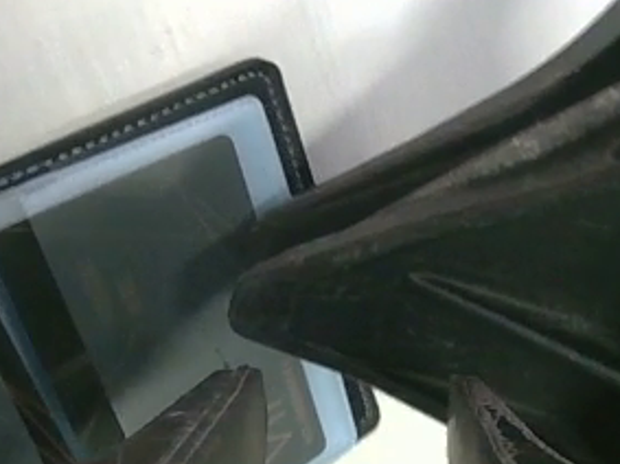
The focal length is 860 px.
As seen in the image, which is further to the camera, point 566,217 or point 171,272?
point 171,272

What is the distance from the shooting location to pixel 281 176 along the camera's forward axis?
19.6 cm

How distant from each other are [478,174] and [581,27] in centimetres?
14.8

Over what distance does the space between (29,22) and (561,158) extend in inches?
3.94

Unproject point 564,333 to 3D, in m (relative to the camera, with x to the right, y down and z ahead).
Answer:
(0.046, 0.018, 0.150)

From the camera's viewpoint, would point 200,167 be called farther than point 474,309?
Yes

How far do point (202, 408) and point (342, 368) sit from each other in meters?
0.049

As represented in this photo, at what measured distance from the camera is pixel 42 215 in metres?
0.164

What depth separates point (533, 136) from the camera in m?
0.149

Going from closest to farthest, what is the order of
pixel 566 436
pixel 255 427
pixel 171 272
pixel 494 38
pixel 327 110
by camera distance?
pixel 255 427
pixel 566 436
pixel 171 272
pixel 327 110
pixel 494 38

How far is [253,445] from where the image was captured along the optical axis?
13.0cm

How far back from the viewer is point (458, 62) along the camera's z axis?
0.241 meters

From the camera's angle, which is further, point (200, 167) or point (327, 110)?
point (327, 110)

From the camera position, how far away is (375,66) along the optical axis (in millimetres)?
221

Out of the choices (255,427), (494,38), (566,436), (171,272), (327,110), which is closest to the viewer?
(255,427)

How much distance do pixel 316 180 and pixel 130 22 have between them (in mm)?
60

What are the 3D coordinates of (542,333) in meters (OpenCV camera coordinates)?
(0.042, 0.018, 0.151)

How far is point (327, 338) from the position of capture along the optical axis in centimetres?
16.1

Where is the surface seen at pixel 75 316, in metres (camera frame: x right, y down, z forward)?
(-0.045, 0.016, 0.168)

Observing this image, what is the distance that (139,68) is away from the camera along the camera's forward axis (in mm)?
181

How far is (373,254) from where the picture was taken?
15.2cm

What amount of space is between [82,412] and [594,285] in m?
0.101

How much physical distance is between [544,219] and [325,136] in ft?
0.269
